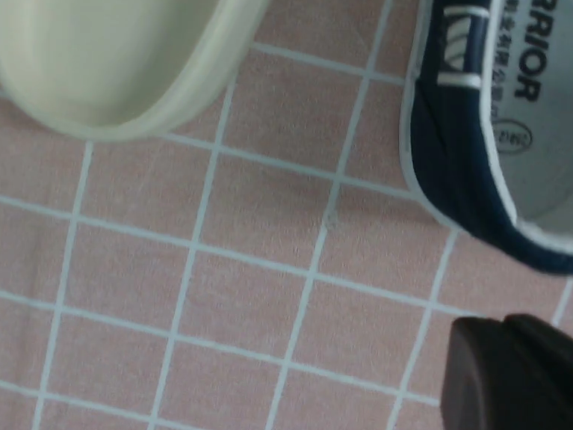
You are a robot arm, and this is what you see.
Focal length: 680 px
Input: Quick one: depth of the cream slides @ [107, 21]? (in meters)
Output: 0.237 m
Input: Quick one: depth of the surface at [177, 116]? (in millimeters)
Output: 237 mm
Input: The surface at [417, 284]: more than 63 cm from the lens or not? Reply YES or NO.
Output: NO
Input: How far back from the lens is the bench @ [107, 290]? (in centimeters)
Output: 27.9 cm
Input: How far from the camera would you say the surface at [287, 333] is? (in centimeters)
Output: 28.6 cm
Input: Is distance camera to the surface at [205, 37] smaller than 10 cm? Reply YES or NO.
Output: NO
